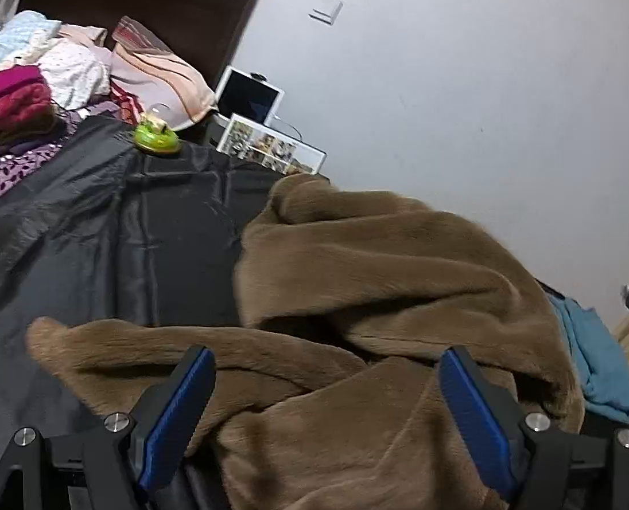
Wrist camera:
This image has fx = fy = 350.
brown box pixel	Not in this picture.
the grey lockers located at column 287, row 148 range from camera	Not found.
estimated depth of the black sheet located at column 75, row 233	28.2 centimetres.
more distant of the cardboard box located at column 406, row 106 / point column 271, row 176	No cardboard box visible.
